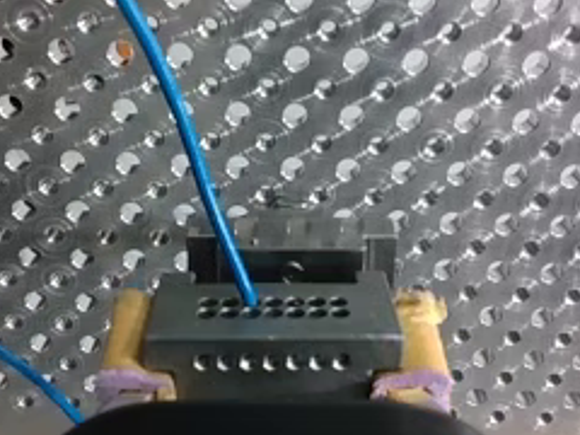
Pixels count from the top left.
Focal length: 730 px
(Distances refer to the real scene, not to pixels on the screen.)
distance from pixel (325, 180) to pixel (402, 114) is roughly 4 centimeters
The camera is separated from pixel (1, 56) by 25 centimeters.
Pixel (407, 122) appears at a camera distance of 26 centimeters.
